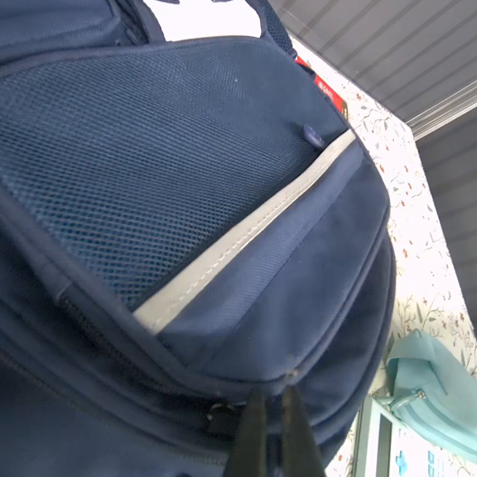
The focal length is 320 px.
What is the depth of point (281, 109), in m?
0.21
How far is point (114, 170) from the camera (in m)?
0.12
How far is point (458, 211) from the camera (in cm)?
73.3
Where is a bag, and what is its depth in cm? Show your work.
Position in the image: (439, 401)
Opposite edges: (412, 428), (470, 375)
Apparent size = √((470 - 412)² + (428 - 375)²) = 79 px
Actual size ≈ 9.3 cm
Depth = focal length × actual size / apparent size = 320 × 9.3 / 79 = 37.7 cm
